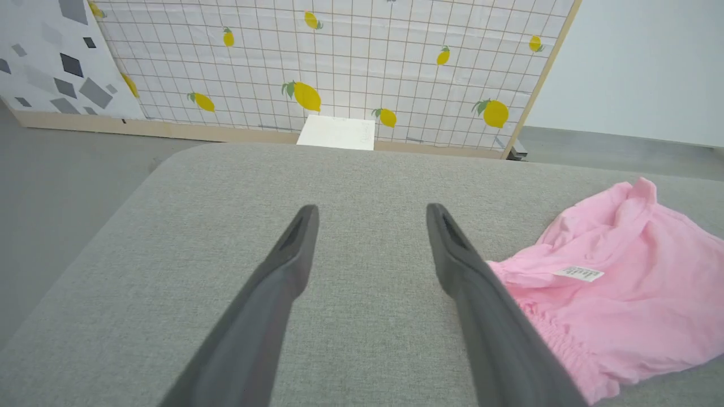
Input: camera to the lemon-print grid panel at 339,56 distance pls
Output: 76.3cm
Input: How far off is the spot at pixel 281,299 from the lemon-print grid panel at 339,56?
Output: 80.2cm
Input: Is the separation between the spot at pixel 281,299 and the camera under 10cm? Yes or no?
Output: yes
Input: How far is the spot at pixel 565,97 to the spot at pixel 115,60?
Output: 148.2cm
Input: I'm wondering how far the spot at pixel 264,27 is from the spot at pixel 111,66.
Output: 51.5cm
